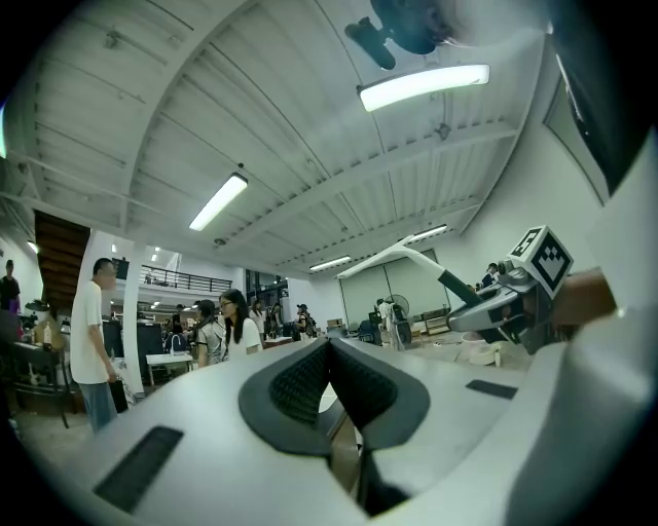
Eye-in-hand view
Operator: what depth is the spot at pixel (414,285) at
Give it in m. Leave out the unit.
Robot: 4.67
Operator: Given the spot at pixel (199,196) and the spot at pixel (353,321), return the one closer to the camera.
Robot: spot at pixel (199,196)
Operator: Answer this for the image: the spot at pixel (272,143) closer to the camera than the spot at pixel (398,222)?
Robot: Yes
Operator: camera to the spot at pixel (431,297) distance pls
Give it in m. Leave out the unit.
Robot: 4.41
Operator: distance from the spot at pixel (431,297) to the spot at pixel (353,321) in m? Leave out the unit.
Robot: 2.69
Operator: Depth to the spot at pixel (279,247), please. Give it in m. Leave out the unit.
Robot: 3.56
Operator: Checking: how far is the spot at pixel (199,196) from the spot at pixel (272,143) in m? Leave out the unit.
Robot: 1.27
